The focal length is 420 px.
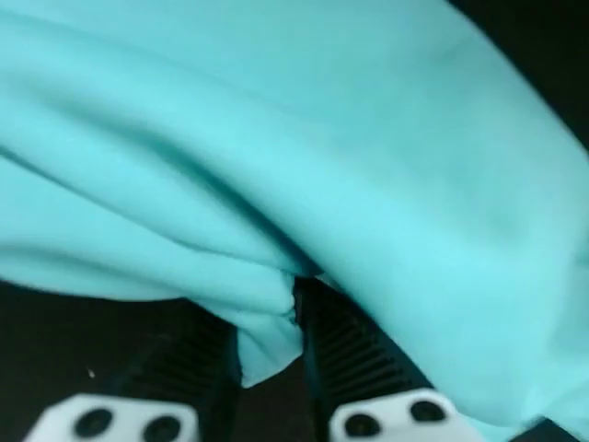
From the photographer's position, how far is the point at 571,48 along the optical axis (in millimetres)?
158

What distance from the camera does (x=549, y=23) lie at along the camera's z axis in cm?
15.5

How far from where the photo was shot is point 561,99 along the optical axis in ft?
0.537

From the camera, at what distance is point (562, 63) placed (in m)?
0.159

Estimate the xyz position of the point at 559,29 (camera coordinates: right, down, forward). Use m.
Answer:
(0.101, -0.070, 0.156)

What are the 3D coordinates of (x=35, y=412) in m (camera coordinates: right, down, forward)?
(-0.133, 0.103, 0.218)

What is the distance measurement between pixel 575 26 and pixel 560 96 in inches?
1.01

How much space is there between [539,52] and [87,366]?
0.241 metres

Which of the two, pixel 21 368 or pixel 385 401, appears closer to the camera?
pixel 385 401

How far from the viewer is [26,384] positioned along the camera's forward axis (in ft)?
0.694

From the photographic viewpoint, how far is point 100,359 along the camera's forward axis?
205mm

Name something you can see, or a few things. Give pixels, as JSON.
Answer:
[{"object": "teal shirt", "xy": [276, 139]}]

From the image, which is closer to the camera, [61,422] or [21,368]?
[61,422]

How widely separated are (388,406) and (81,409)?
56 millimetres

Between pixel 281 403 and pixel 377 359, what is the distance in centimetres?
13.6

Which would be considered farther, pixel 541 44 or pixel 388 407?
pixel 541 44

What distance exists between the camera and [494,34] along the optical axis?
0.512ft

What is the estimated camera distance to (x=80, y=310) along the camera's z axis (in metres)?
0.197
